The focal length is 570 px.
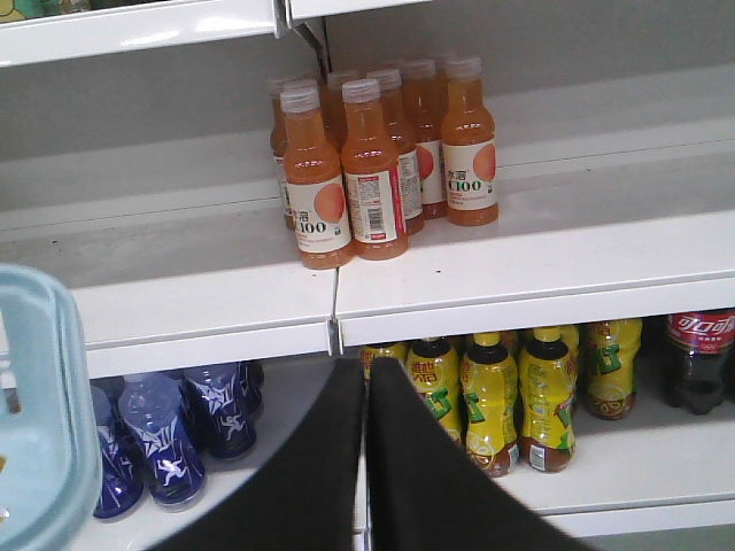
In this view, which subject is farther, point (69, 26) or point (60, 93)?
point (60, 93)

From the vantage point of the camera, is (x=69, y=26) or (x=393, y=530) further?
(x=69, y=26)

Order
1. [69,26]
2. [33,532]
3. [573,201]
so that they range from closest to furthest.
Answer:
[33,532]
[69,26]
[573,201]

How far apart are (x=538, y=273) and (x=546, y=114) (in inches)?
12.95

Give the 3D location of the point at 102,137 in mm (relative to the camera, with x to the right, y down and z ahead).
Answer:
(-381, -175, 833)

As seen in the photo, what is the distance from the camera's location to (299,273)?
0.658 meters

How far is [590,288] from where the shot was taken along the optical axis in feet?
1.794

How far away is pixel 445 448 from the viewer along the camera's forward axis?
83mm

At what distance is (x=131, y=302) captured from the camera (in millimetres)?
648

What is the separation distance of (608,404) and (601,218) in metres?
0.265

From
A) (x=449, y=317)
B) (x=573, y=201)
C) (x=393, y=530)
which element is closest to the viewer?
(x=393, y=530)

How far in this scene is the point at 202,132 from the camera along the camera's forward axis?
0.829 metres

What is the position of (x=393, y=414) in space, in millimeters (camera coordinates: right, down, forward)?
(4, 25, 92)

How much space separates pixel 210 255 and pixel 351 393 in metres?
0.670

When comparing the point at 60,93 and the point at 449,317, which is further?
the point at 60,93

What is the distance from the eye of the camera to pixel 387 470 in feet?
0.259

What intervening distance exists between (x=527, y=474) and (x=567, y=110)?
0.497 meters

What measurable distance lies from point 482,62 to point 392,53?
0.411 ft

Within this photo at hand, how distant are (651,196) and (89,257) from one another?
0.742 metres

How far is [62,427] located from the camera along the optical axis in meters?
0.220

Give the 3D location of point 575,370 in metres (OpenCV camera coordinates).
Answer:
(0.254, 0.136, 0.691)

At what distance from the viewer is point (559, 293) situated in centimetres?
54.7

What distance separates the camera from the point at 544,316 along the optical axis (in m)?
0.551
